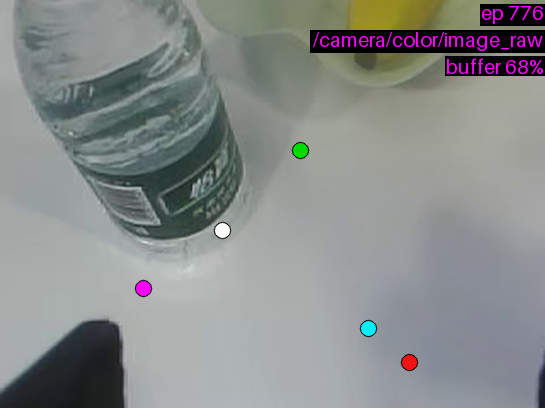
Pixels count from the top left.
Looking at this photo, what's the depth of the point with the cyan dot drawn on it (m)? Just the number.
0.333
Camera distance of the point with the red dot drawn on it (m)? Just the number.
0.325
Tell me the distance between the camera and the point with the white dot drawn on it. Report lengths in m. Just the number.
0.344
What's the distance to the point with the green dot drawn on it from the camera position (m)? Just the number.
0.375
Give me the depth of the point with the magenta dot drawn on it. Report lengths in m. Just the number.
0.353
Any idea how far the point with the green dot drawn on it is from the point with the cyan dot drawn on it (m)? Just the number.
0.089
